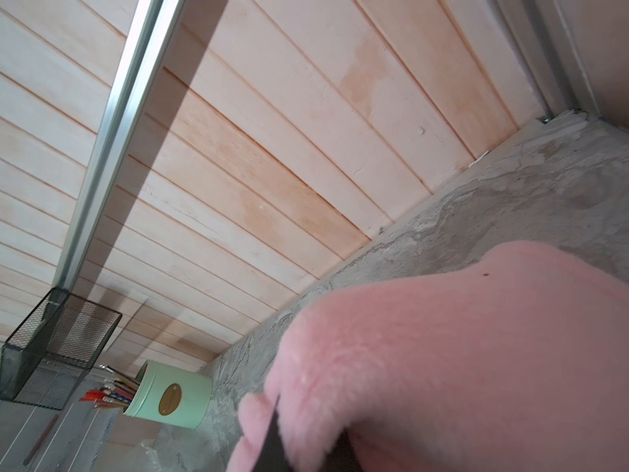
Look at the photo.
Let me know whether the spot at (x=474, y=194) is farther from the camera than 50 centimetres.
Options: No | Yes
No
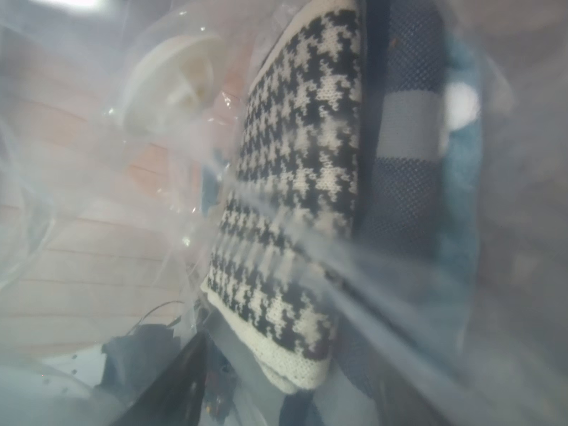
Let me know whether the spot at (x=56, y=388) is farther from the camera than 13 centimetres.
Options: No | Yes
Yes
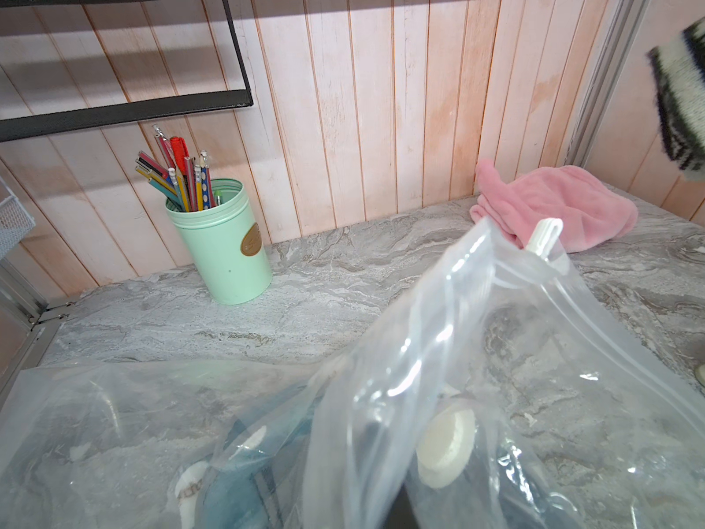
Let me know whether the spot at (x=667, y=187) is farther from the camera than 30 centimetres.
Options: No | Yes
Yes
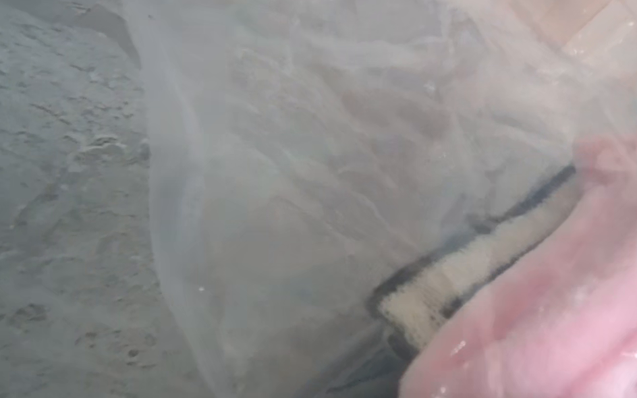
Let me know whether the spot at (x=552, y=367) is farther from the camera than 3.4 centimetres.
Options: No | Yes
Yes
